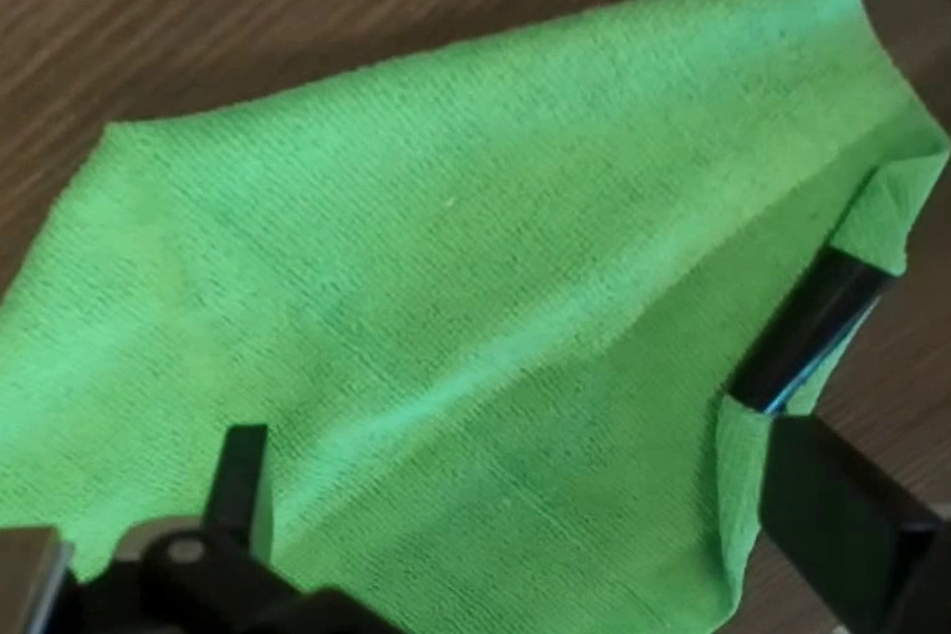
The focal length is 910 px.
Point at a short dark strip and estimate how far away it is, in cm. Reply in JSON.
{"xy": [809, 332], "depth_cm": 26.4}
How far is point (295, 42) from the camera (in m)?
0.22
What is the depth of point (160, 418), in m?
0.25
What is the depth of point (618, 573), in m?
0.30
